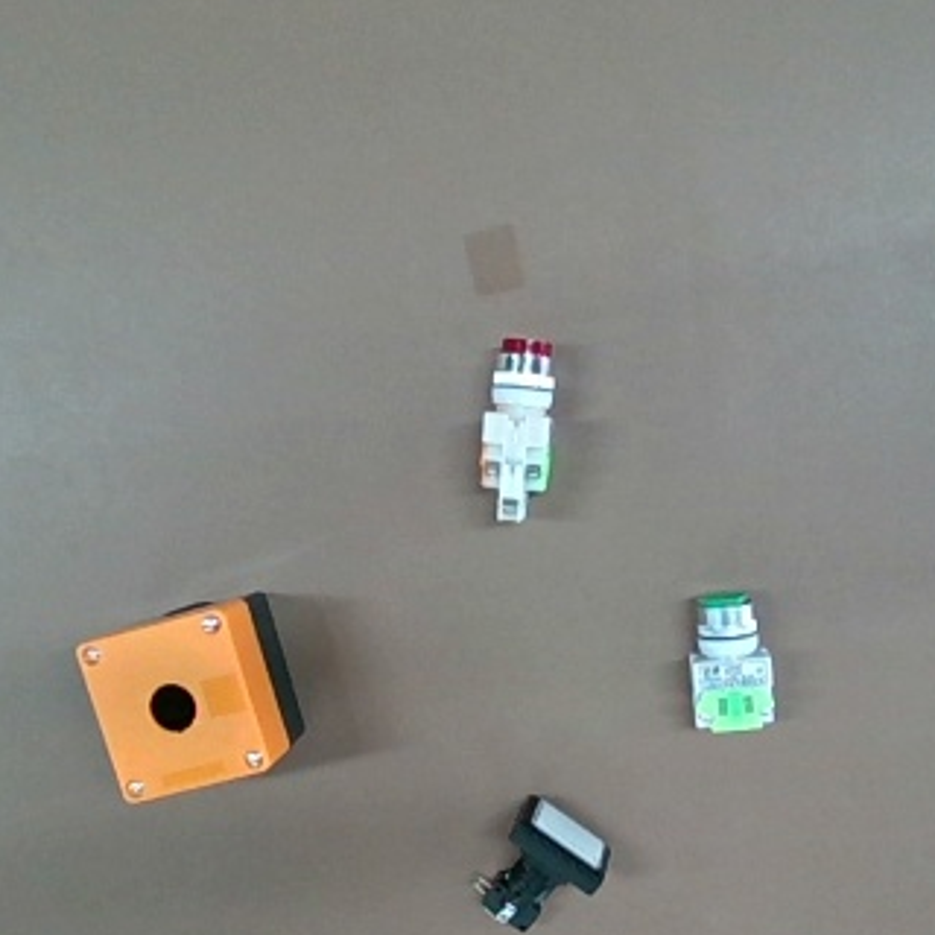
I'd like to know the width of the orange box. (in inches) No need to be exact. Maybe 3 inches.
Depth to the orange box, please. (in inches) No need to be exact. The depth is 20 inches.
